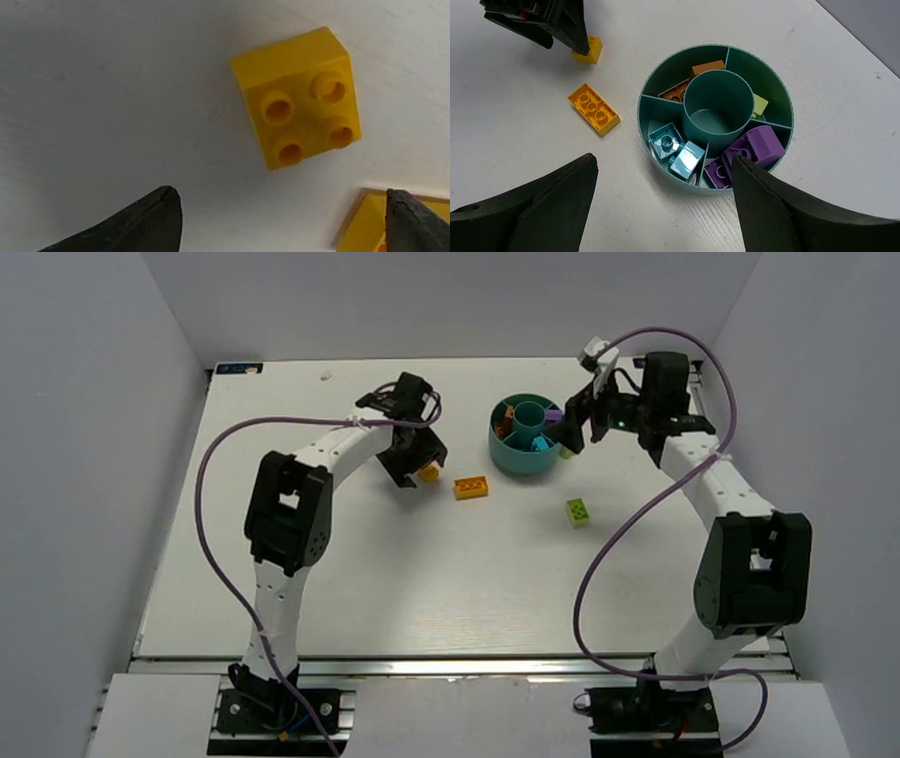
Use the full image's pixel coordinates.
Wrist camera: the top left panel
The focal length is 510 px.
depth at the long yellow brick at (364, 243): 193 mm
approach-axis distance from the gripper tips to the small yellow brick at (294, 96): 20 mm
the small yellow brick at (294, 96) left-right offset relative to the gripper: right by 4 mm
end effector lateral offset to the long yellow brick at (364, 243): right by 30 mm
